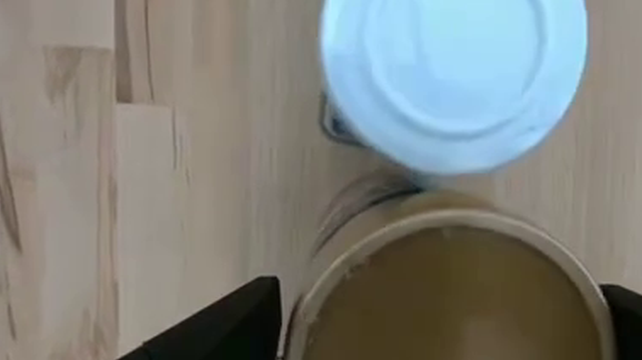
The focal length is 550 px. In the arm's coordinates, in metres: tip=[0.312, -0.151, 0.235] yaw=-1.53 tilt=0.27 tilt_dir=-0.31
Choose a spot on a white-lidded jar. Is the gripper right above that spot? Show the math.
White-lidded jar: at (456, 33)
Where the gripper would land: (442, 305)
Error right in the picture ≈ -0.001 m
Error up in the picture ≈ 0.050 m
Picture right, in the arm's axes = (cos(yaw), sin(yaw)) = (cos(-1.53), sin(-1.53)) = (0.041, -0.999)
Picture up, in the arm's axes = (-sin(yaw), cos(yaw)) = (0.999, 0.041)
Move = error right × picture right + error up × picture up = -0.001 × (0.041, -0.999) + 0.050 × (0.999, 0.041) = (0.050, 0.003) m
New position = tip + move = (0.312, -0.151) + (0.050, 0.003) = (0.362, -0.148) m
Length of the move = √(0.050² + 0.003²) = 0.050 m
Lined up (within 0.02 m)? 0.050 ≥ 0.02, so no
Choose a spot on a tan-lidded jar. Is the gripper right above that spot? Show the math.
Tan-lidded jar: at (449, 347)
Where the gripper would land: (442, 305)
Error right in the picture ≈ -0.001 m
Error up in the picture ≈ -0.002 m
Picture right, in the arm's axes = (cos(yaw), sin(yaw)) = (cos(-1.53), sin(-1.53)) = (0.041, -0.999)
Picture up, in the arm's axes = (-sin(yaw), cos(yaw)) = (0.999, 0.041)
Move = error right × picture right + error up × picture up = -0.001 × (0.041, -0.999) + (-0.002) × (0.999, 0.041) = (-0.002, 0.001) m
New position = tip + move = (0.312, -0.151) + (-0.002, 0.001) = (0.310, -0.150) m
Length of the move = √((-0.002)² + 0.001²) = 0.002 m
Lined up (within 0.02 m)? 0.002 < 0.02, so yes
